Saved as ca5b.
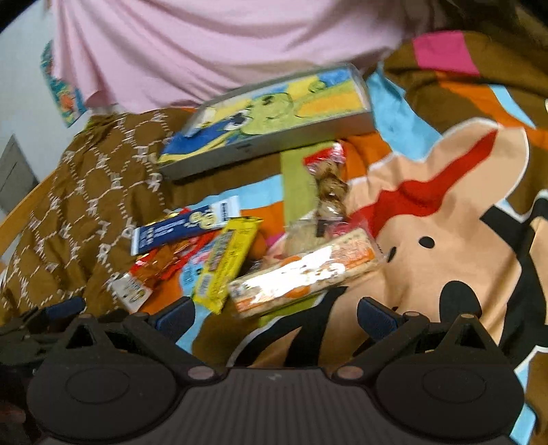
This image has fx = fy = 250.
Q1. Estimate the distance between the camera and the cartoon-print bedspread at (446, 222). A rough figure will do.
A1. 0.18 m

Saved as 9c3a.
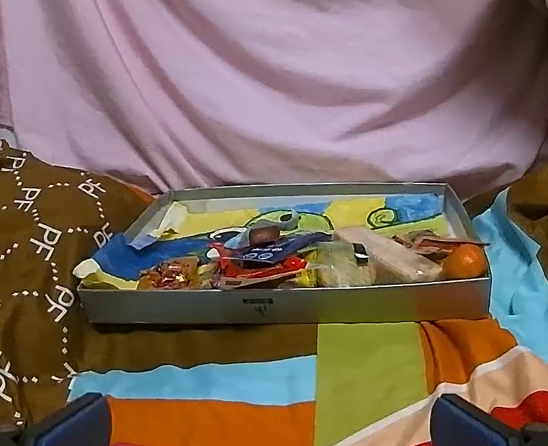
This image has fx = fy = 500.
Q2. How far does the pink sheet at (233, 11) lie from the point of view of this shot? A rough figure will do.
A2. 0.62 m

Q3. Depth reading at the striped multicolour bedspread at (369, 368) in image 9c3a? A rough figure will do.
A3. 0.34 m

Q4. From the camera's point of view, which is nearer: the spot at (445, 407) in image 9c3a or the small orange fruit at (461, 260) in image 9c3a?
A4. the spot at (445, 407) in image 9c3a

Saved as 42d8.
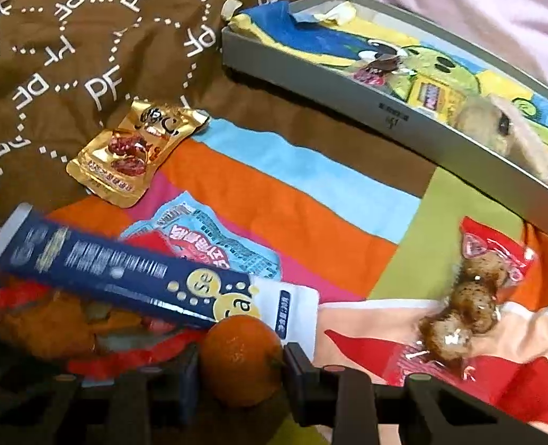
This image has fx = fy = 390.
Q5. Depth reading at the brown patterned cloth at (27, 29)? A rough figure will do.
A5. 0.28 m

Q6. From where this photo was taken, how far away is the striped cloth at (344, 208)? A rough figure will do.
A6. 0.25 m

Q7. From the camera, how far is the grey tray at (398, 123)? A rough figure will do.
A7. 0.27 m

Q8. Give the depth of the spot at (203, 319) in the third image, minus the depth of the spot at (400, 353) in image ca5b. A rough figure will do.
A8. 0.11 m

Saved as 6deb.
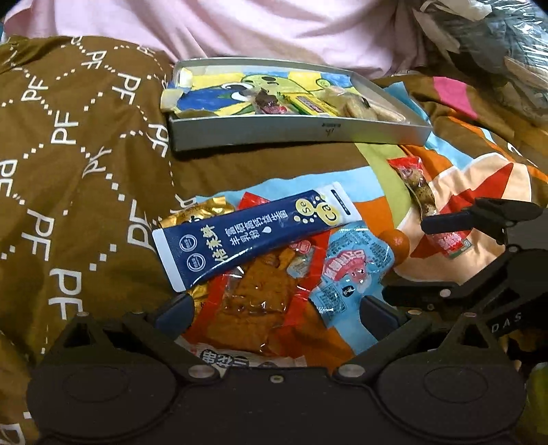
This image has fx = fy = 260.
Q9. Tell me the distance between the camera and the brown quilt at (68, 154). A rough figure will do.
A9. 0.15 m

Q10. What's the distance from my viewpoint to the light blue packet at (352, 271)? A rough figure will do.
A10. 0.19 m

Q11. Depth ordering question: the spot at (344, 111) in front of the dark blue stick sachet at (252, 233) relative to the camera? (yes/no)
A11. no

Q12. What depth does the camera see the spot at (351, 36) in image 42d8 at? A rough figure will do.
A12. 0.42 m

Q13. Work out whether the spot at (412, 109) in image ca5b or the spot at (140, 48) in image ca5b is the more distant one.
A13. the spot at (140, 48) in image ca5b

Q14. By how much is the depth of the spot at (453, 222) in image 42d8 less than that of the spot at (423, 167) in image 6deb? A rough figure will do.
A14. 0.05 m

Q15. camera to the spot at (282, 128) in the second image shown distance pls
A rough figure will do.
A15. 0.61 m

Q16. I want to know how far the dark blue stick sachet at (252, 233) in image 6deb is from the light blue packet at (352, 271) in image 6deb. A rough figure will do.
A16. 0.08 m

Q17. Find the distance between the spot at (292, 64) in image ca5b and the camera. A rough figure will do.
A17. 0.43 m

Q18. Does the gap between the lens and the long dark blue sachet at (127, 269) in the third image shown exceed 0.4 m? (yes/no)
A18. no

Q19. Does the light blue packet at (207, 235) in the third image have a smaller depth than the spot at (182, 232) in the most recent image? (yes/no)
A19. no

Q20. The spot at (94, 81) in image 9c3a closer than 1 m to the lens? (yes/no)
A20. yes

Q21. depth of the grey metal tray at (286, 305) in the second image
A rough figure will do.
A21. 0.38 m

